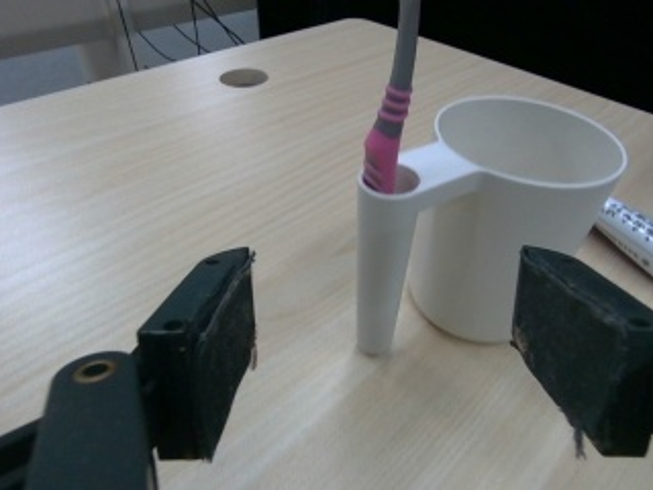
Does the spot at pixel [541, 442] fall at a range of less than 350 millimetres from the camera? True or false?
true

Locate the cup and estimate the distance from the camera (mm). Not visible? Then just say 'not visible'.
[519, 217], 156 millimetres

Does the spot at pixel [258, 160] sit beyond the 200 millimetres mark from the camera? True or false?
true

